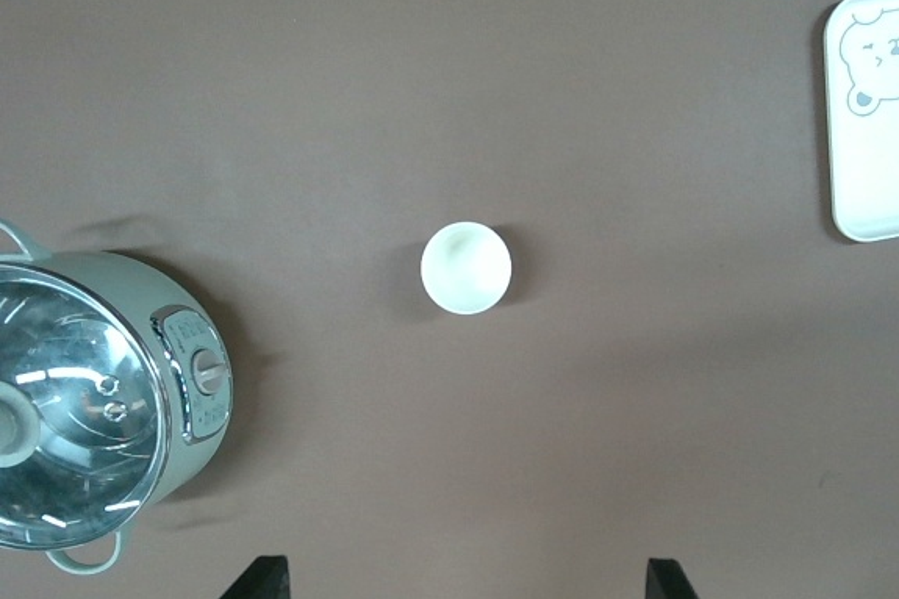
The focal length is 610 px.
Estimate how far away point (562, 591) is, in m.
0.662
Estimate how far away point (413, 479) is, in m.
0.635
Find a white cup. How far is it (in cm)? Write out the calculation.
Position in the image: (466, 260)
Edge pixels: (465, 222), (465, 313)
Apparent span = 313 - 222 = 91 px
Physical span ≈ 7.9 cm
Depth = focal length * physical span / apparent span = 610 * 7.9 / 91 = 53.0 cm
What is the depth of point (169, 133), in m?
0.566
